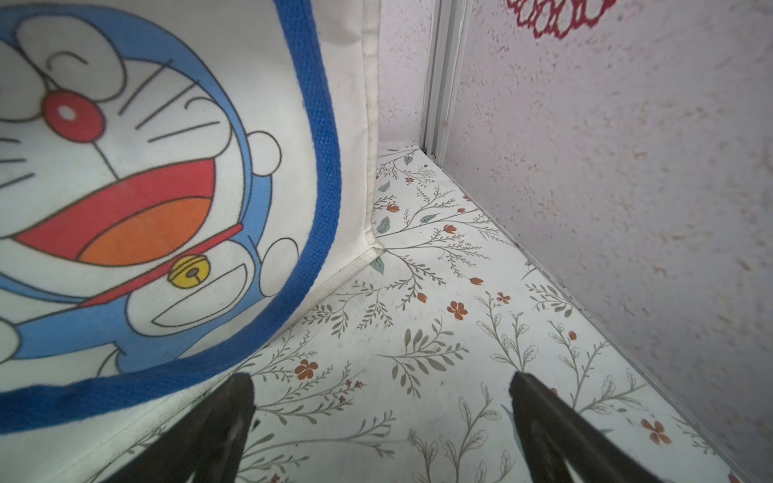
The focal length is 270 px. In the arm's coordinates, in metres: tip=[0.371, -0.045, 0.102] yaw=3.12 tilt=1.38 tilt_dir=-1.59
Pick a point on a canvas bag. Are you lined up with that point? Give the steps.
Canvas bag: pixel (189, 119)
Spot straight below the gripper: (384, 476)
Offset right in the picture ~ -0.088 m
Offset up in the picture ~ 0.081 m
Picture right, in the arm's axes = (cos(yaw), sin(yaw)) = (cos(3.12), sin(3.12)) = (-1.000, 0.022)
Picture up, in the arm's axes = (-sin(yaw), cos(yaw)) = (-0.022, -1.000)
Move = offset right * picture right + offset up * picture up = -0.088 * (-1.000, 0.022) + 0.081 * (-0.022, -1.000) = (0.086, -0.083) m
Goal = tip + move = (0.371, -0.045) + (0.086, -0.083) = (0.457, -0.128) m
Length of the move = sqrt(0.086**2 + (-0.083)**2) = 0.120 m
Lined up (within 0.02 m)? 0.120 >= 0.02, so no
